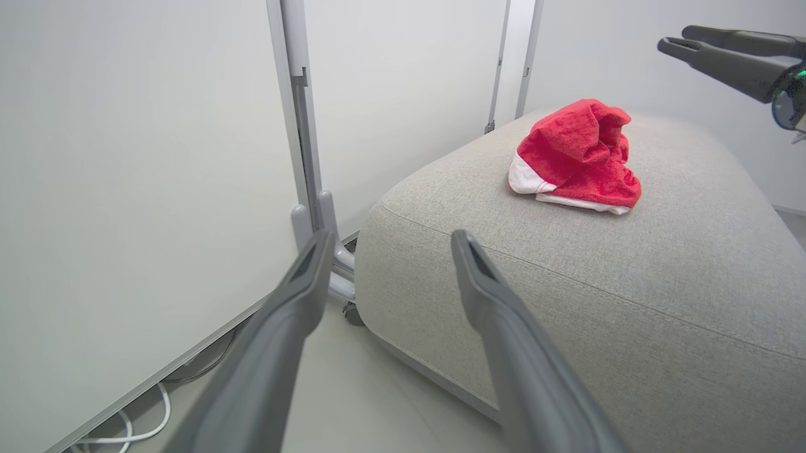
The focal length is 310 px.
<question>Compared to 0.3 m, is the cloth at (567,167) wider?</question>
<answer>no</answer>
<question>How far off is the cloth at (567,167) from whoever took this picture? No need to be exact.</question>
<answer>Estimated at 15 in.</answer>
